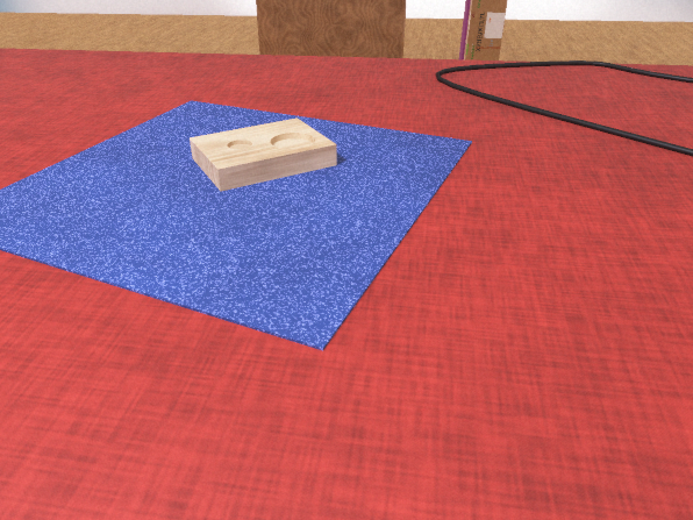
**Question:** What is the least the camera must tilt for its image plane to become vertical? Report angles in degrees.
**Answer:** 32

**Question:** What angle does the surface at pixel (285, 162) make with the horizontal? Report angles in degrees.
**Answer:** 90

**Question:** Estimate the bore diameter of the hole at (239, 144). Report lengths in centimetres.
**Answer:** 1.8

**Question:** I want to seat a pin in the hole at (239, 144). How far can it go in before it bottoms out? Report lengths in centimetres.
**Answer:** 0.3

